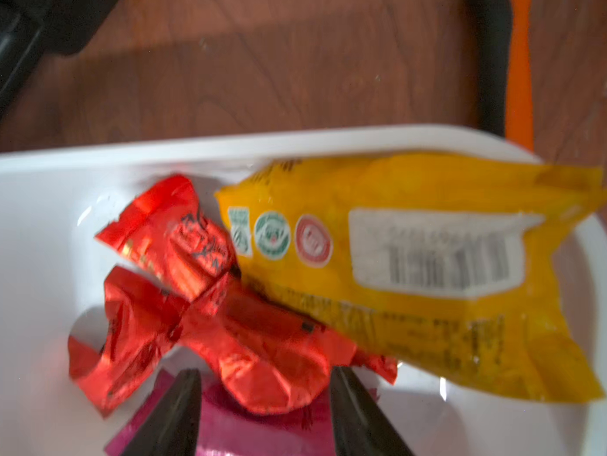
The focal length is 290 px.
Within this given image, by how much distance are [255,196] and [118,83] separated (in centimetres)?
11.5

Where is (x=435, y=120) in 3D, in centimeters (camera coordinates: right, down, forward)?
(5.8, -4.5, 13.8)

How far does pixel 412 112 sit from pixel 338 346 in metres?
0.101

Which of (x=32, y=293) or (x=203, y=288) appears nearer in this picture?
(x=203, y=288)

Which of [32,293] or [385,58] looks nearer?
[385,58]

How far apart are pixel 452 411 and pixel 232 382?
0.114 meters

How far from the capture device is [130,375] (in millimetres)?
153

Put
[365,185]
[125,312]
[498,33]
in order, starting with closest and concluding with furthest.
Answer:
[365,185]
[498,33]
[125,312]

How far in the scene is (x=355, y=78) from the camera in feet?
0.452

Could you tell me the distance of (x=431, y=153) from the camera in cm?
8.4

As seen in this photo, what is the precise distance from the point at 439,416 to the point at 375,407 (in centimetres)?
10.5

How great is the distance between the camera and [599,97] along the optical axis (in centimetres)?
13.1

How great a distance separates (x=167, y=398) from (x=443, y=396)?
0.141 m

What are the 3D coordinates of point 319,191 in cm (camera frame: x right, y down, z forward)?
(0.4, -1.1, 9.1)

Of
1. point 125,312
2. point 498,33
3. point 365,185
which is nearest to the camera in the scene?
point 365,185

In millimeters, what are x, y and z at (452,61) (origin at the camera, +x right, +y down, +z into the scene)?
(63, -67, 133)

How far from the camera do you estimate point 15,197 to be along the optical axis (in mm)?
133

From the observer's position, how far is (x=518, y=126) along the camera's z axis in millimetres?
120

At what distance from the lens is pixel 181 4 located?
0.458 ft

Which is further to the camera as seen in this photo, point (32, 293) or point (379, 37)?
point (32, 293)

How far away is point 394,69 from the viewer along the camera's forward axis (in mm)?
136

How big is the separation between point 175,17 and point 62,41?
2.41 inches

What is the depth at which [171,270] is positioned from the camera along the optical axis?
136 mm
